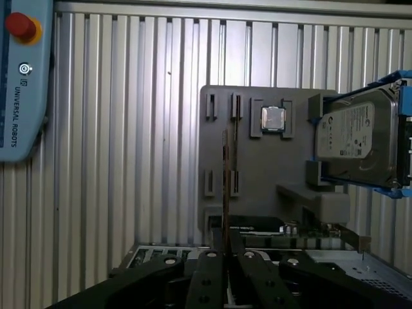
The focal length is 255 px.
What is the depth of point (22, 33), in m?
0.310
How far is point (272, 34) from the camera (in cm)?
37.9
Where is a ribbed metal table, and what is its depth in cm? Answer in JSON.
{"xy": [129, 161], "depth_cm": 37.4}
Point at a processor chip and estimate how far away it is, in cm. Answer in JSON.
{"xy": [273, 118], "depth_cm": 36.1}
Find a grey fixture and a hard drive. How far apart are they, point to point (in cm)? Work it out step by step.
Grey fixture: pixel (257, 167), depth ≈ 37.4 cm
Hard drive: pixel (351, 137), depth ≈ 29.1 cm
Difference across the image ≈ 9.9 cm
Depth difference = 37.4 − 29.1 = 8.3 cm
Total distance = √(difference across the image² + depth difference²) = √(9.9² + 8.3²) = 12.9 cm
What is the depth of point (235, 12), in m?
0.374
